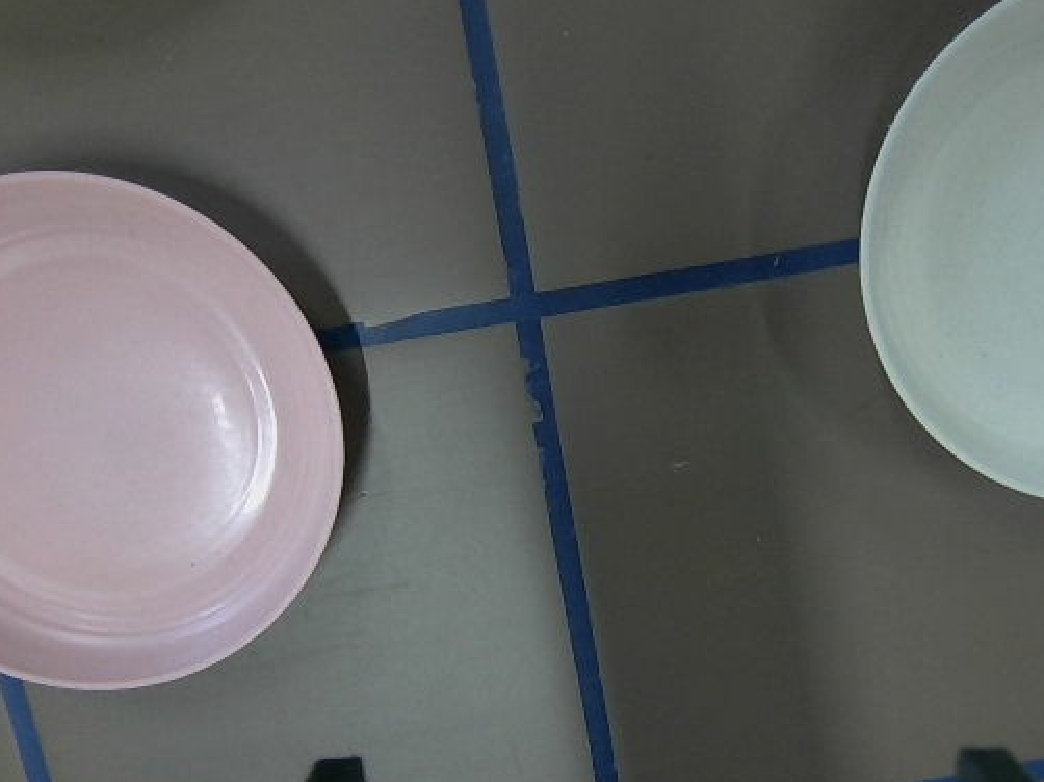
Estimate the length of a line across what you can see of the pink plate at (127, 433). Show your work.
True size ≈ 19.9 cm
Opposite edges: (125, 184), (125, 685)
Size in pixels = 685 − 184 = 501 px
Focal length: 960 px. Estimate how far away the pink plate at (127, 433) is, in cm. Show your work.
Depth = focal length × true size / size in pixels = 960 × 19.9 / 501 = 38.1 cm
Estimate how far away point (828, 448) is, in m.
0.400
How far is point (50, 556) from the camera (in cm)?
39.7
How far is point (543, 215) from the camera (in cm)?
37.9
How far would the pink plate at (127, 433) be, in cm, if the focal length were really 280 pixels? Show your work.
Depth = focal length × true size / size in pixels = 280 × 19.9 / 501 = 11.1 cm
